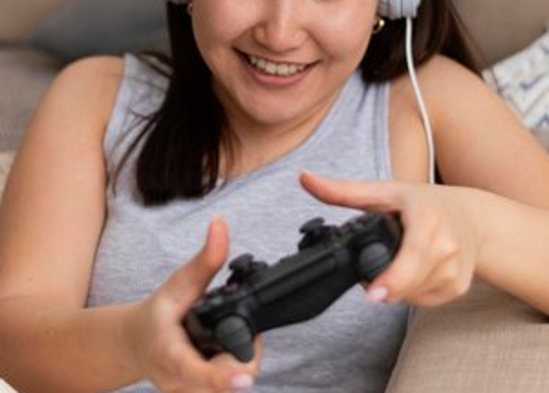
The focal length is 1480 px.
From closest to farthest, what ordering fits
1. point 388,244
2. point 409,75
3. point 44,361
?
point 388,244, point 44,361, point 409,75

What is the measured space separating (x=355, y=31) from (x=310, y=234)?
0.34 m

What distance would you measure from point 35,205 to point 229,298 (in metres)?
0.41

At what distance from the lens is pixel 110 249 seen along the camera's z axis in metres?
1.22

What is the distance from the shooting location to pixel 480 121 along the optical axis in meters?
1.24

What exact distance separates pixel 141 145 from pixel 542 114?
0.43 m

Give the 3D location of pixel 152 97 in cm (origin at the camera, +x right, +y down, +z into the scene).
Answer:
(-11, -9, 132)

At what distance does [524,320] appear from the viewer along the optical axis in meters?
1.11

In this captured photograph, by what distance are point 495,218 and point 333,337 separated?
8.0 inches

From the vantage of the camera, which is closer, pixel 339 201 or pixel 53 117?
pixel 339 201

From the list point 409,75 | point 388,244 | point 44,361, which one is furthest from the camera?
point 409,75

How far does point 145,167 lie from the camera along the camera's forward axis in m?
1.24

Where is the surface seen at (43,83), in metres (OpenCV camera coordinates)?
(-0.30, -0.15, 1.95)

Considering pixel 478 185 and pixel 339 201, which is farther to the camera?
pixel 478 185

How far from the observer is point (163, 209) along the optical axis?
1.23 m

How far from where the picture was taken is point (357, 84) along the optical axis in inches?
51.4

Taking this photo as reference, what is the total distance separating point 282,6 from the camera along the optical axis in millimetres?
1118

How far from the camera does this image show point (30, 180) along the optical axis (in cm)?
122

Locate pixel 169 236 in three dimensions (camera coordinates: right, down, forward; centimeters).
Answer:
(-9, 3, 121)

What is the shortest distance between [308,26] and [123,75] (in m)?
0.25

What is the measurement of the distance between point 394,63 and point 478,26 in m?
0.59

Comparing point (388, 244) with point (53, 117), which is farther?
point (53, 117)

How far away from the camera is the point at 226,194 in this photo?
123cm
